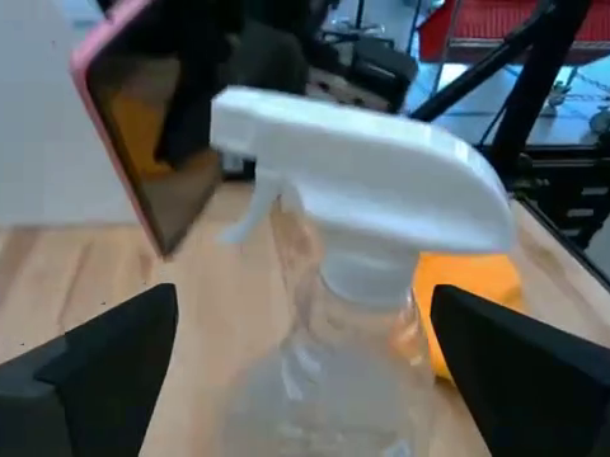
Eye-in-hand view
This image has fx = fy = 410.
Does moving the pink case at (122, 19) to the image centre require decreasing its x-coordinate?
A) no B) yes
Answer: A
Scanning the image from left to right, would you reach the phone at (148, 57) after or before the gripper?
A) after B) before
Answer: B
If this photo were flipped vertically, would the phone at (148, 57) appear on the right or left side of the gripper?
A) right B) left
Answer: B
